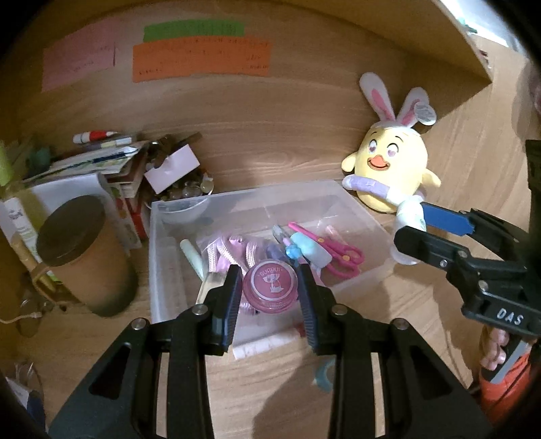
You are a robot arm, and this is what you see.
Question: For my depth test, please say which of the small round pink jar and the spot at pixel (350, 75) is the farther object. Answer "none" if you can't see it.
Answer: The spot at pixel (350, 75) is more distant.

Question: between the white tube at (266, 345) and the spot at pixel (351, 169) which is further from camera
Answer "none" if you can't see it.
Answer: The farther one is the spot at pixel (351, 169).

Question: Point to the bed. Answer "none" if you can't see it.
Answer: none

